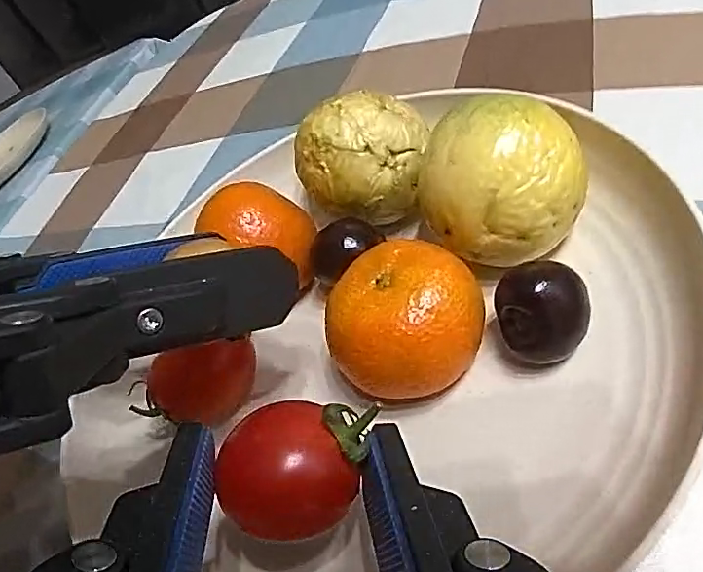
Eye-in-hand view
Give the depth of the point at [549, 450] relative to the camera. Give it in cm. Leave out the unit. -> 13.7
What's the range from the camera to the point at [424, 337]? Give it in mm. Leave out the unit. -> 142
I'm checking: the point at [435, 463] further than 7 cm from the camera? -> Yes.
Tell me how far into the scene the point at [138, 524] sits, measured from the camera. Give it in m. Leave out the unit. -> 0.086
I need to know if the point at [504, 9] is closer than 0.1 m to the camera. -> No.
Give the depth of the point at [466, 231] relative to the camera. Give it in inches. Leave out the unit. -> 6.2
